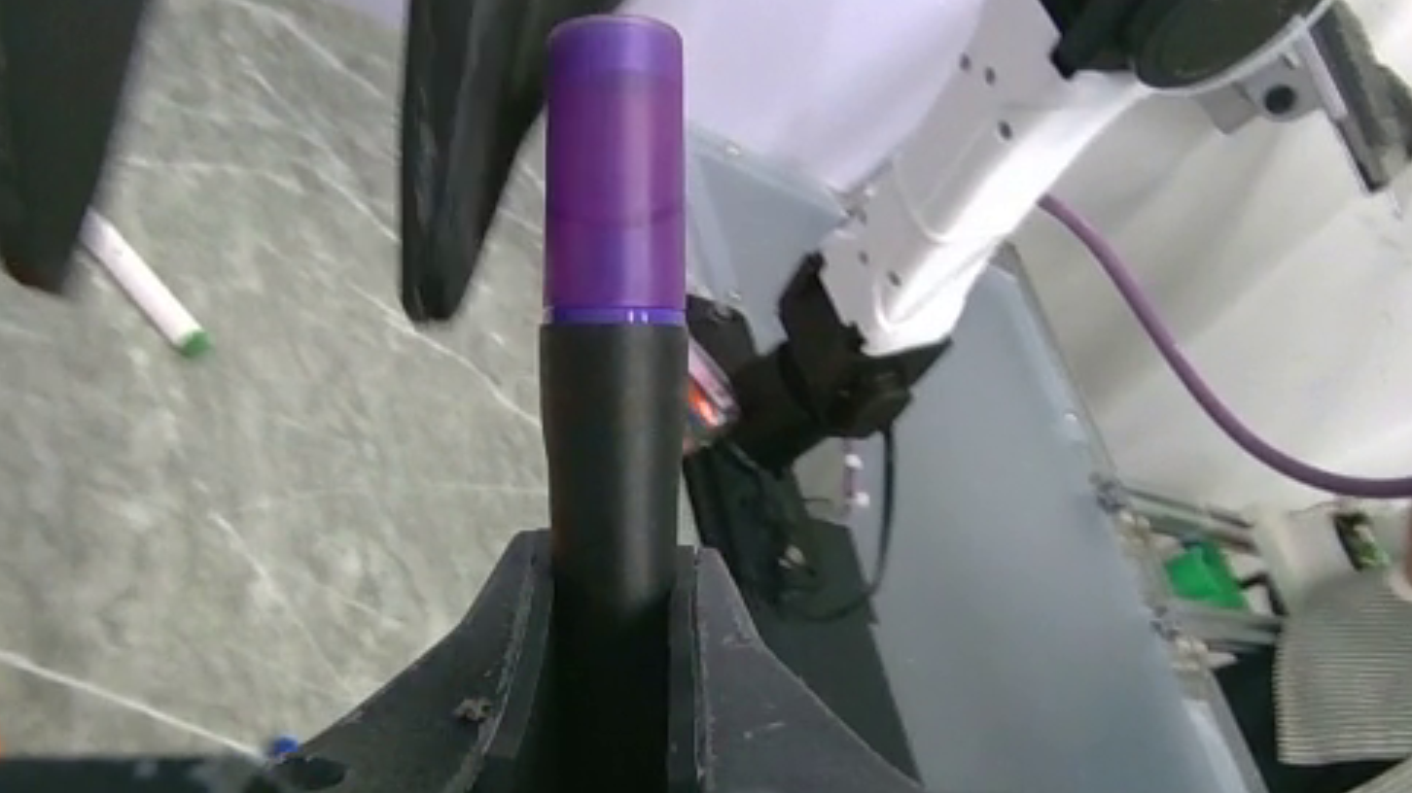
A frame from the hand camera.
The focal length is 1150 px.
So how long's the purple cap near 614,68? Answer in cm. It's 3.1 centimetres long.
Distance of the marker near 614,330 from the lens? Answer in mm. Somewhere near 119 millimetres.
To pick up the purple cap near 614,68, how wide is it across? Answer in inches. About 0.6 inches, judging by the image.
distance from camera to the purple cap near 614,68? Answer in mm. That's 118 millimetres.
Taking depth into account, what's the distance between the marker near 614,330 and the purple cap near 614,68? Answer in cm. approx 2.7 centimetres
